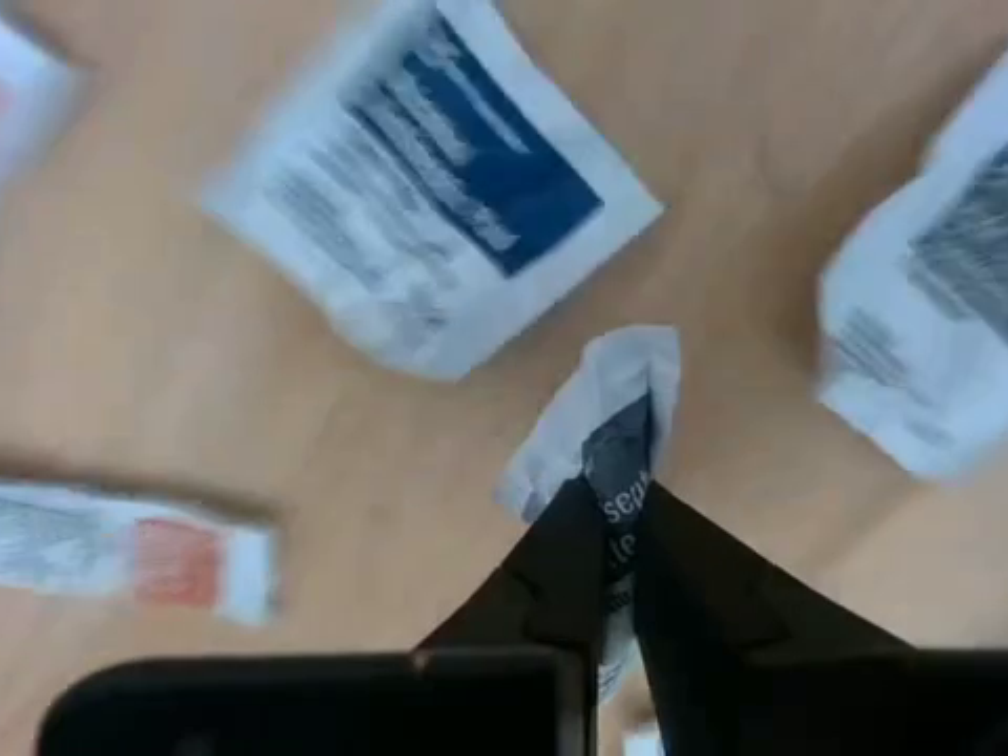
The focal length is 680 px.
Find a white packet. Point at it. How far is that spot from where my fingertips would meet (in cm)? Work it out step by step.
Where the fingertips would meet: at (606, 504), depth ≈ 11.0 cm
White packet: at (437, 198), depth ≈ 9.5 cm
Ahead = object depth − fingertip depth = 9.5 − 11.0 = -1.5 cm
Right of the fingertips ≈ -2.5 cm
Down from the fingertips ≈ -4.5 cm
Distance = √(ahead² + right² + down²) = √((-1.5)² + (-2.5)² + (-4.5)²) = 5.4 cm
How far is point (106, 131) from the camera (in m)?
0.093
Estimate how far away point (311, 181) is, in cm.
9.4
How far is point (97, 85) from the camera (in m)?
0.091
